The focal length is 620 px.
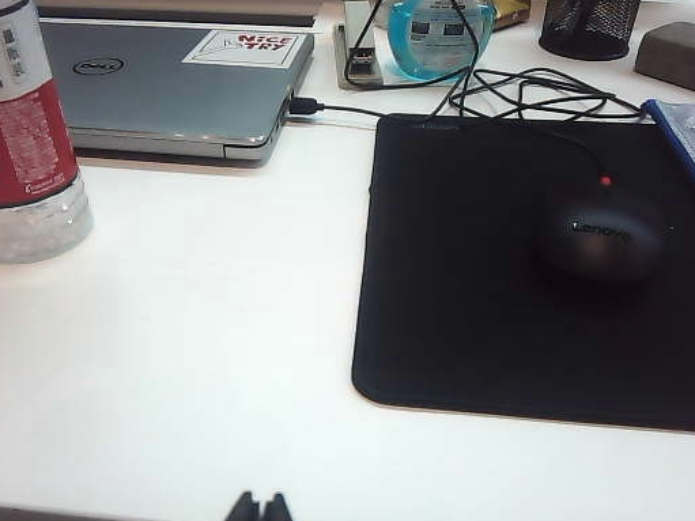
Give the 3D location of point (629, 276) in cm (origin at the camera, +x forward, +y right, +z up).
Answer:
(29.9, 13.2, -0.8)

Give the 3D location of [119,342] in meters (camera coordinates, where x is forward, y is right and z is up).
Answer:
(0.280, -0.105, -0.038)

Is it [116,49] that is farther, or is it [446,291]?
[116,49]

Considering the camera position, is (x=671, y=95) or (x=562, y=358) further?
(x=671, y=95)

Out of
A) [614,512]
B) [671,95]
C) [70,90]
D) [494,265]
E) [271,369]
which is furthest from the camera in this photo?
[671,95]

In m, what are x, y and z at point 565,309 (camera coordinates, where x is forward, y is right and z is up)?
(0.300, 0.104, -0.023)

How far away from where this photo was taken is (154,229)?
1.165ft

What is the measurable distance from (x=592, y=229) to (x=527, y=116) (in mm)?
209

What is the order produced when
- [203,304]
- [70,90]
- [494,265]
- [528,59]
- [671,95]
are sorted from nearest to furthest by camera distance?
[203,304] → [494,265] → [70,90] → [671,95] → [528,59]

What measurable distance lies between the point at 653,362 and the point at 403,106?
0.971ft

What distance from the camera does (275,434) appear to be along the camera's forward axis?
24.1 cm

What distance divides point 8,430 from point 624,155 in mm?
397

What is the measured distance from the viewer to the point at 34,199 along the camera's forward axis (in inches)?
12.17

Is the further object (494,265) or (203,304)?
(494,265)

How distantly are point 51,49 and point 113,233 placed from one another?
28.0cm

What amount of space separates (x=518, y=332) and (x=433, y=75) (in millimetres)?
315

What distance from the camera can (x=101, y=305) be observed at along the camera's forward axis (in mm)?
300

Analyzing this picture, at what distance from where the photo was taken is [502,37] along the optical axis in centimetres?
64.3

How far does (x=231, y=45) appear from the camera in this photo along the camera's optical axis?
1.806 feet

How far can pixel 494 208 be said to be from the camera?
373mm

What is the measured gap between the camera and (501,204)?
0.38m

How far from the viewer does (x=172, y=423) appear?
24.4 centimetres

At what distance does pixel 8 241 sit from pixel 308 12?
504 millimetres
